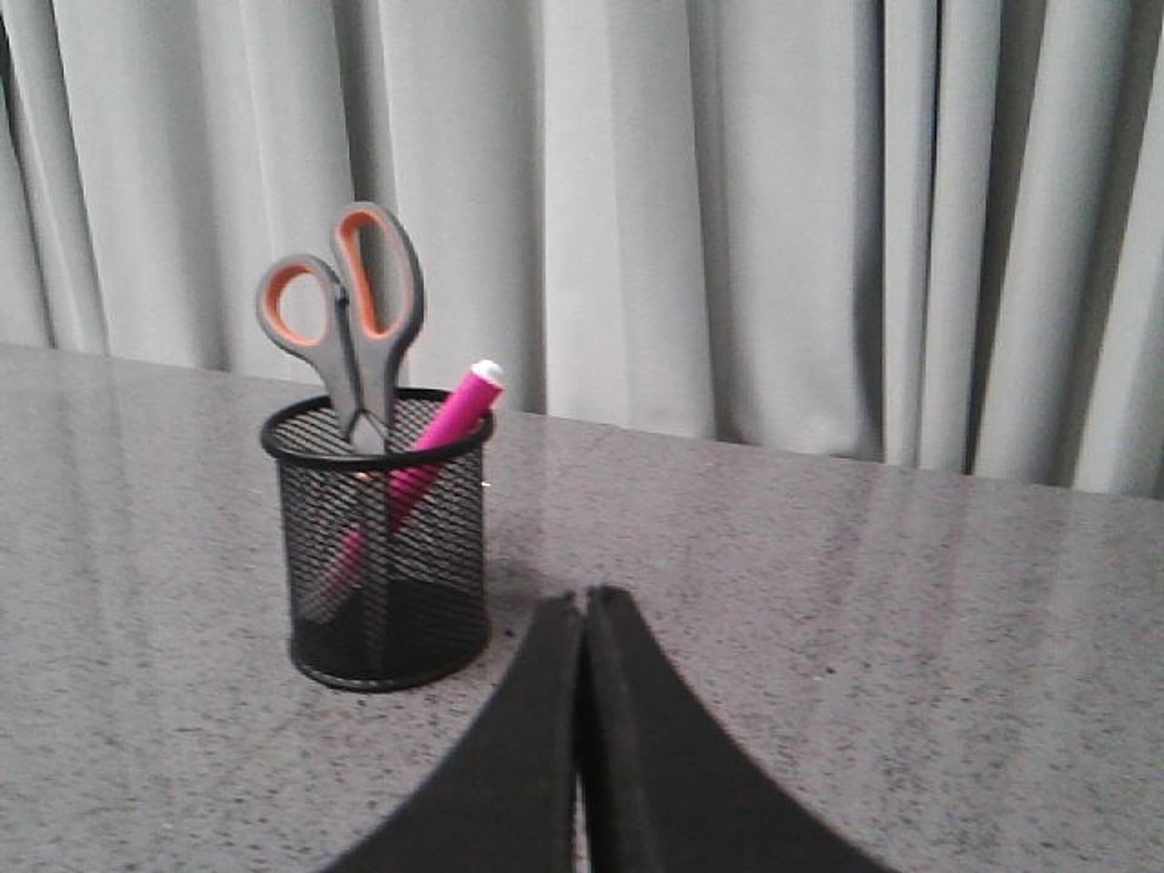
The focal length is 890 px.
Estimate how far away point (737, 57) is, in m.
0.583
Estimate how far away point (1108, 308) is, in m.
0.549
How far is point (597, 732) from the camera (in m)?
0.085
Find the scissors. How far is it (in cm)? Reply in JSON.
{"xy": [357, 353], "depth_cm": 37.1}
